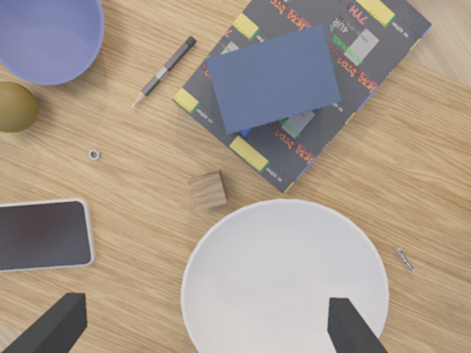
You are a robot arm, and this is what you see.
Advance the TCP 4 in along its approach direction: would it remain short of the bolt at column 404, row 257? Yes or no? yes
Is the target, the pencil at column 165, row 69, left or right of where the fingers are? left
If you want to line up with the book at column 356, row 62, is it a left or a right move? right
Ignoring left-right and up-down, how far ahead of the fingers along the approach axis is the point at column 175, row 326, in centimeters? 20.7 cm
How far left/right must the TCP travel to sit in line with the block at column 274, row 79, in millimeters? right: 37 mm
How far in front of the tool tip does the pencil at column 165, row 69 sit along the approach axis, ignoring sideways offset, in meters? 0.209 m
